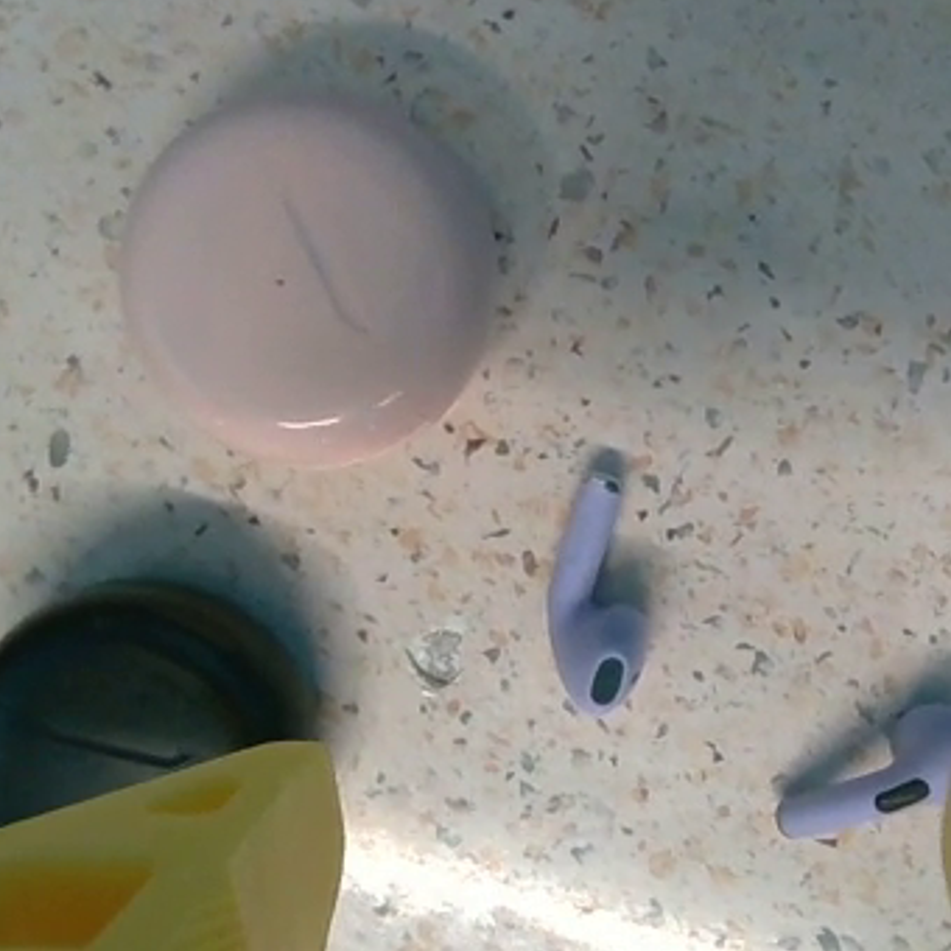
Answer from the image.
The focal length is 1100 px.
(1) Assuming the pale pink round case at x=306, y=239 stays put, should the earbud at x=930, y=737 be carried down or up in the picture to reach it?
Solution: Up
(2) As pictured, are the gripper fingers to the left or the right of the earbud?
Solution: Left
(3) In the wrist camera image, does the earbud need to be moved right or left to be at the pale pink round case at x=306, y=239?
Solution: Left
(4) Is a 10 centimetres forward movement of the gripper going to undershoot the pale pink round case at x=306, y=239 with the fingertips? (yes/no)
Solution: No
